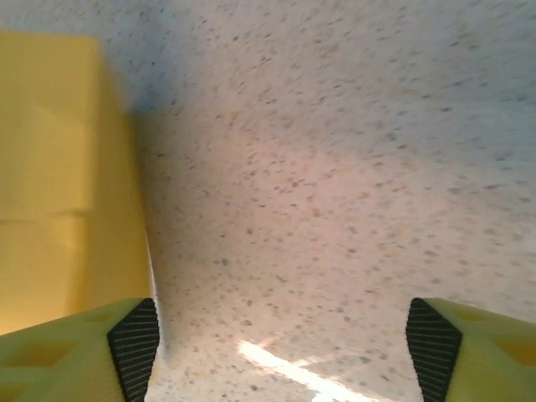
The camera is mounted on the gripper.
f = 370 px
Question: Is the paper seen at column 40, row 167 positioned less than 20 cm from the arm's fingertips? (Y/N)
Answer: Y

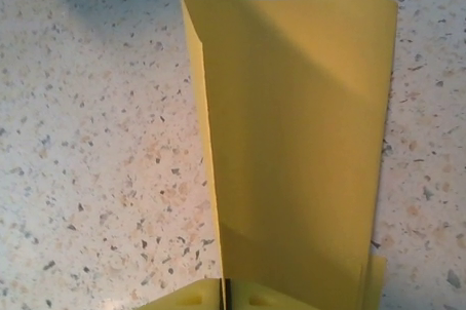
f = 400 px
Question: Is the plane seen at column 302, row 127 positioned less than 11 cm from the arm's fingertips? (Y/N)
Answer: Y

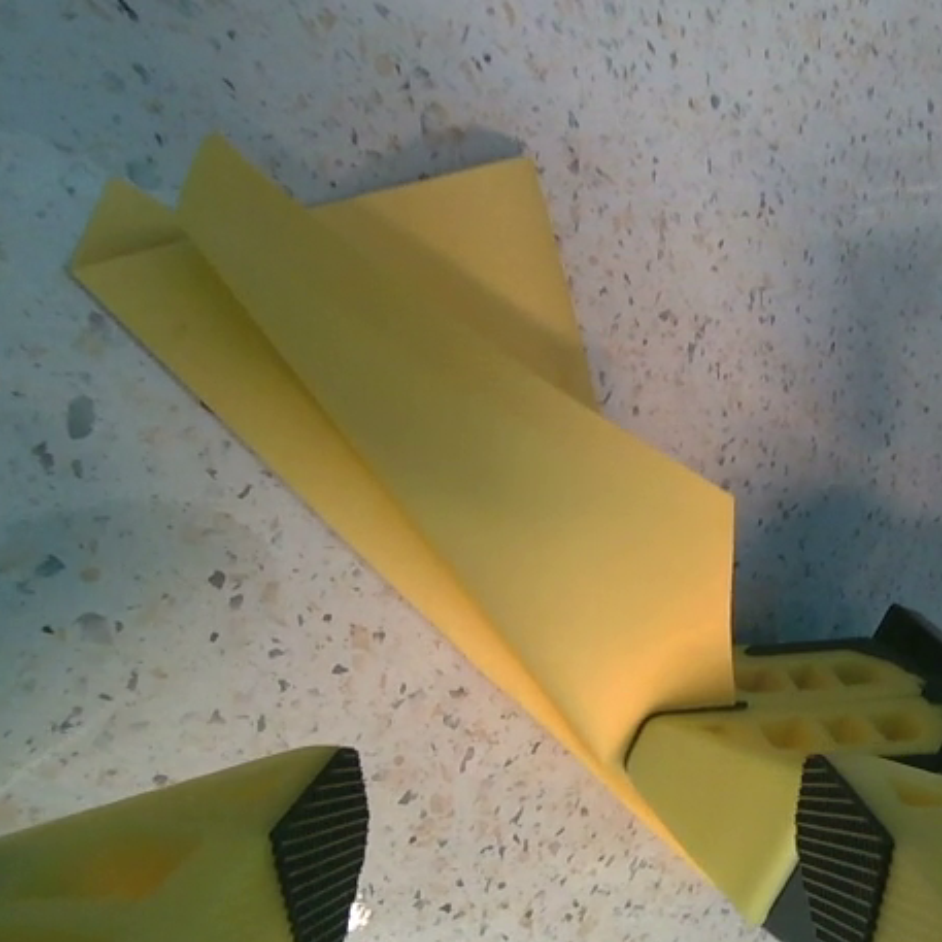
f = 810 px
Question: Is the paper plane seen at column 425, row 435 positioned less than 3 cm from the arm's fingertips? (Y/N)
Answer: N

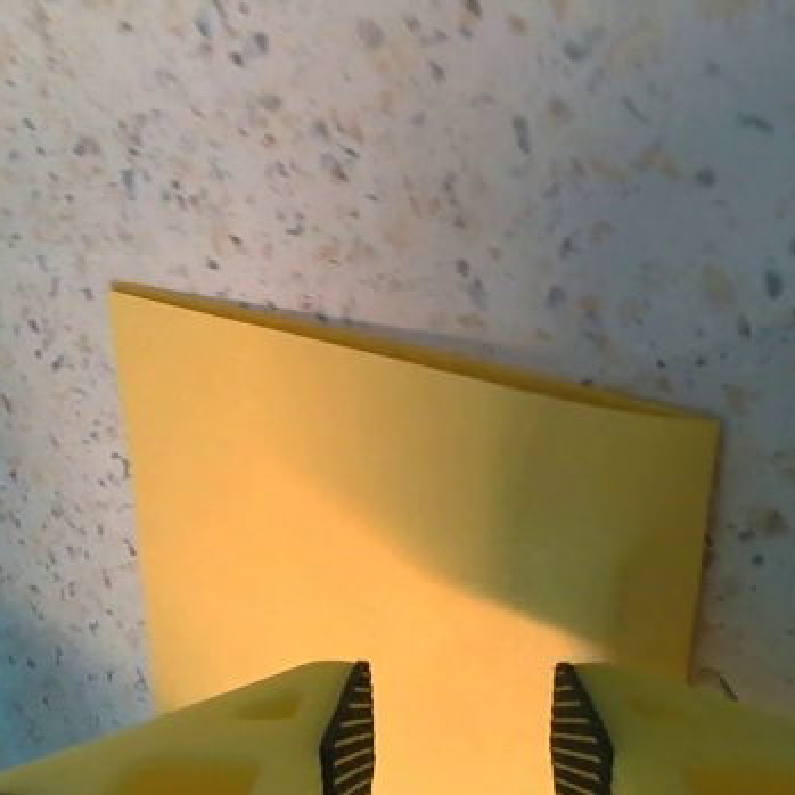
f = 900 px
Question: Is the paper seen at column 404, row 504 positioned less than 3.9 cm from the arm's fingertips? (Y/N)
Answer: Y

